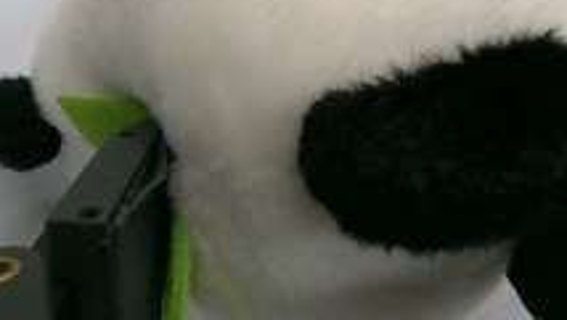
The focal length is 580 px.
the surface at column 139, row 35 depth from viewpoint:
8.4 cm
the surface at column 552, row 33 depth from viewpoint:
6.8 cm
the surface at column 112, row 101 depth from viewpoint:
9.9 cm
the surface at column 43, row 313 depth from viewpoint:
6.2 cm
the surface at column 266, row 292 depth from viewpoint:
8.8 cm
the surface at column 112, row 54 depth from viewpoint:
9.2 cm
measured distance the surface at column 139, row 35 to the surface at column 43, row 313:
4.2 cm
